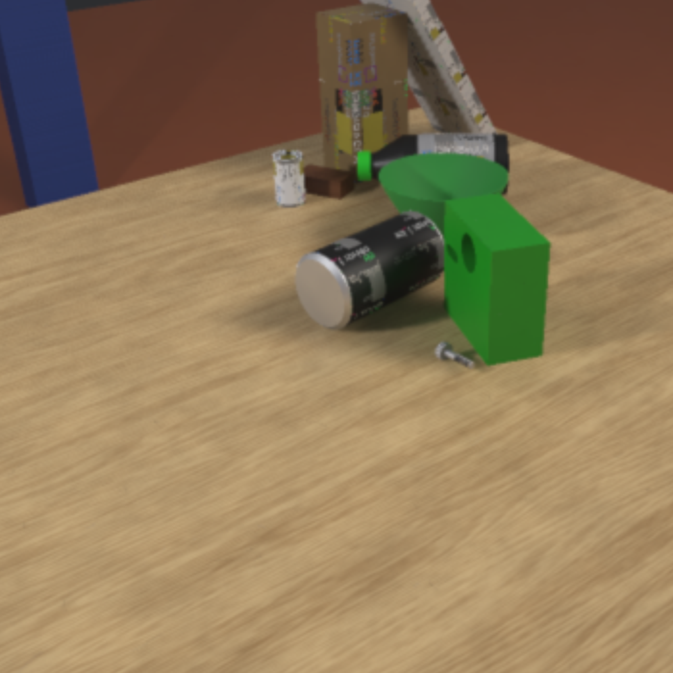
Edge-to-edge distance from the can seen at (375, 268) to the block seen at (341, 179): 17 centimetres
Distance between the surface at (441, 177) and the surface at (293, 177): 15 centimetres
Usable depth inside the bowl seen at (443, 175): 6 centimetres
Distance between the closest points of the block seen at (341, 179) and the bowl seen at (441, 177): 9 centimetres
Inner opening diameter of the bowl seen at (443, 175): 12 centimetres
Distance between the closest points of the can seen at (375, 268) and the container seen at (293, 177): 18 centimetres
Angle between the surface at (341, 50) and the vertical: 0 deg
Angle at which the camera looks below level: 30 deg
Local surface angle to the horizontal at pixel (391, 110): 90 deg
